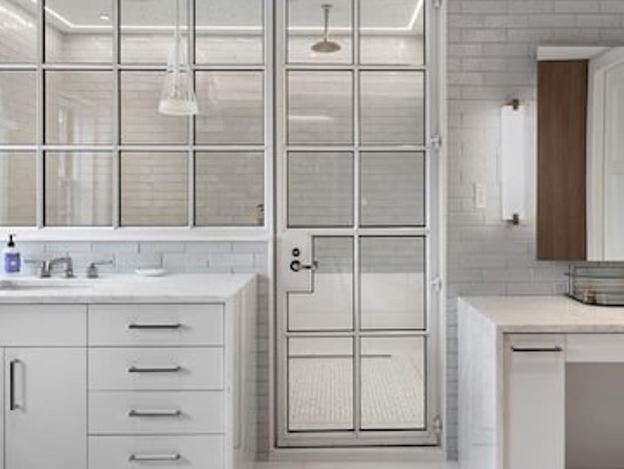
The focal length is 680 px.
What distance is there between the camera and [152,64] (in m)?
3.67

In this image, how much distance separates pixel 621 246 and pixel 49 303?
8.82ft

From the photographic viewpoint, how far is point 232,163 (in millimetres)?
3669

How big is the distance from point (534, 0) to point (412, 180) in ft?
3.65

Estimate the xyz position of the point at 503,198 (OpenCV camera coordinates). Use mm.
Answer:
(985, -186, 3466)

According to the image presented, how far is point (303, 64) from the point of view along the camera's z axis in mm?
3657

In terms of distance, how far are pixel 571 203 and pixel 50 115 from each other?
8.98 feet

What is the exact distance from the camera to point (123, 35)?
12.1 feet

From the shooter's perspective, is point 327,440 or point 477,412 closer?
point 477,412

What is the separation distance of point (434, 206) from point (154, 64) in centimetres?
166

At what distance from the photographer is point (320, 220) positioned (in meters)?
3.65

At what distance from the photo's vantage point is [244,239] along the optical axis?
3.61 metres

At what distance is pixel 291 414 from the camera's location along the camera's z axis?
145 inches

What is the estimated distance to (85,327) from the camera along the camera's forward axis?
2.82 meters

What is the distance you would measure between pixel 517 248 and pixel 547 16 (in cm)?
121

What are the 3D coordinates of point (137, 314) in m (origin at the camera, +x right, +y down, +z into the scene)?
(-0.71, 0.32, 2.82)

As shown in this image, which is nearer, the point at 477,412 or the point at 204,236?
the point at 477,412

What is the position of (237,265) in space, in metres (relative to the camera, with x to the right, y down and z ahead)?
(-0.39, 0.16, 3.63)

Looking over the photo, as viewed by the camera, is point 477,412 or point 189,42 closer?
point 477,412

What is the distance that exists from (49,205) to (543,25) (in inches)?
108

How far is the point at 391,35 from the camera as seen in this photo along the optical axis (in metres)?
3.66
